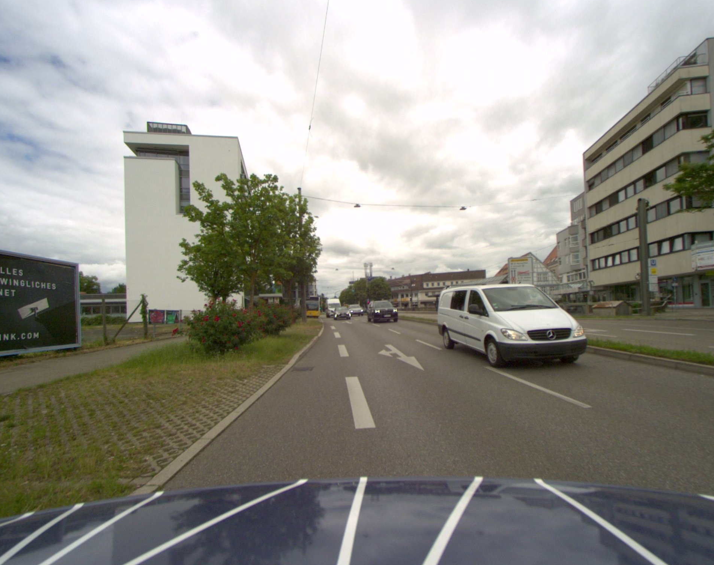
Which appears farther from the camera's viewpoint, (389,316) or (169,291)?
(169,291)

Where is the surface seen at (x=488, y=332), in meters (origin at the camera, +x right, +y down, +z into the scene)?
(3.02, 1.15, 7.68)

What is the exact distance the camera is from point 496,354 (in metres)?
7.44

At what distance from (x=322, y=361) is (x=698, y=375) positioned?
8192 millimetres

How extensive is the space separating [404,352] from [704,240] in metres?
38.6

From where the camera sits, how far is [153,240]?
43560mm

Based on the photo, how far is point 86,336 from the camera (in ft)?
39.0

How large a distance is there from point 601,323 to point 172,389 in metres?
24.0

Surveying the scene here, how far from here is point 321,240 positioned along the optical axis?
25.6m

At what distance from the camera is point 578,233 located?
54314 millimetres

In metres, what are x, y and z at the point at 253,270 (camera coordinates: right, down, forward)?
(-3.83, -0.39, 12.71)

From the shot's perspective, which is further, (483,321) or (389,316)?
(389,316)

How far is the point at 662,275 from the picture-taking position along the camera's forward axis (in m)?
35.0

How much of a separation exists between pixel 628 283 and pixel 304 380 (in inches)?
2037

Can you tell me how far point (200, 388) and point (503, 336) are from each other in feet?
21.5

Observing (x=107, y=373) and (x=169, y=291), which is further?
(x=169, y=291)

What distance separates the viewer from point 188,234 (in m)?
44.3

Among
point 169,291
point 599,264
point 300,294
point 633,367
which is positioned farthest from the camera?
point 599,264

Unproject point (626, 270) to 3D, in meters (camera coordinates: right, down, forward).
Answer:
(32.69, -1.37, 40.82)

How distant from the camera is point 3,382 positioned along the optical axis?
7871mm

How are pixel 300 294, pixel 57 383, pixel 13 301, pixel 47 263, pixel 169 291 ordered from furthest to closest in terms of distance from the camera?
pixel 169 291
pixel 300 294
pixel 47 263
pixel 13 301
pixel 57 383

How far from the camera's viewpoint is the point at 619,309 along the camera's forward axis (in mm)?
23688

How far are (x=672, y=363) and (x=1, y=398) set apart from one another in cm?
1291
